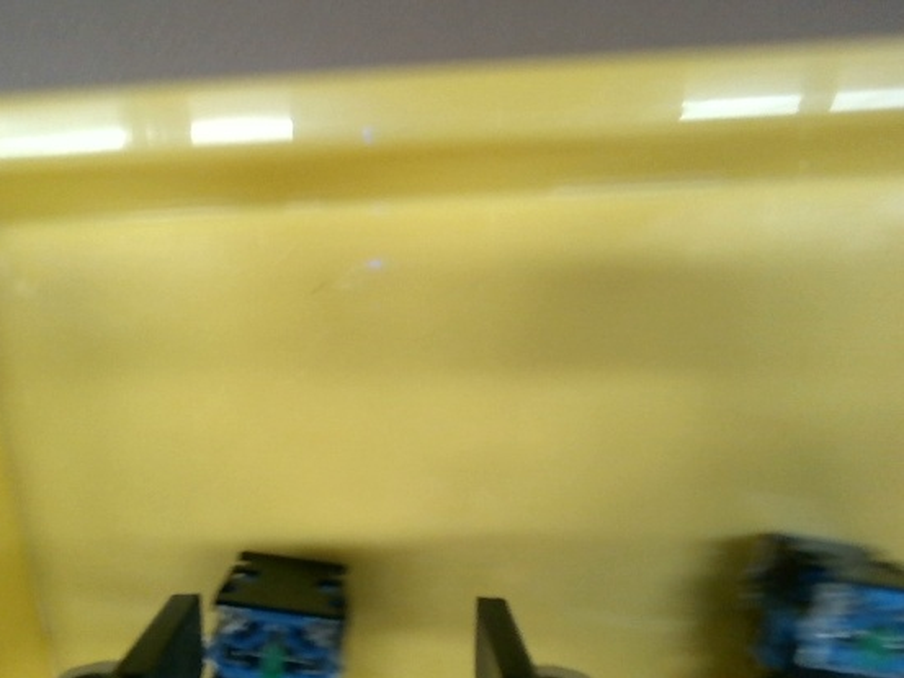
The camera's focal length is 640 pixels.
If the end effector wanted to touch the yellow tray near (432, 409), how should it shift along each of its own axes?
right: 2.4 cm, up: 5.4 cm, forward: 1.7 cm
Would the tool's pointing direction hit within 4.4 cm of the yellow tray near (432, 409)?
nope
